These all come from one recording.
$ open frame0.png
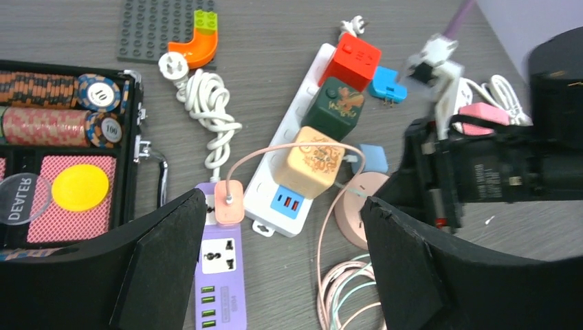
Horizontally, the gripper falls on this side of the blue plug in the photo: left
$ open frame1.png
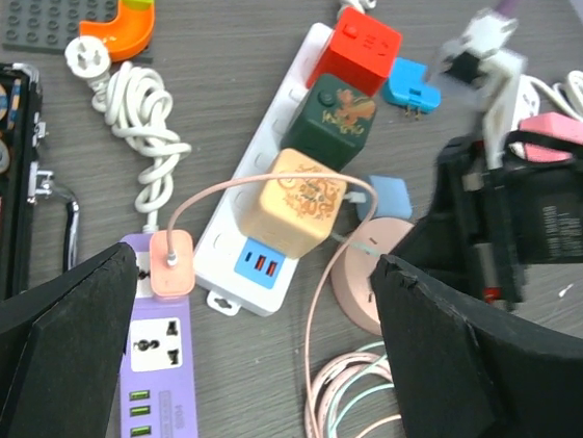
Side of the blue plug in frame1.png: right.
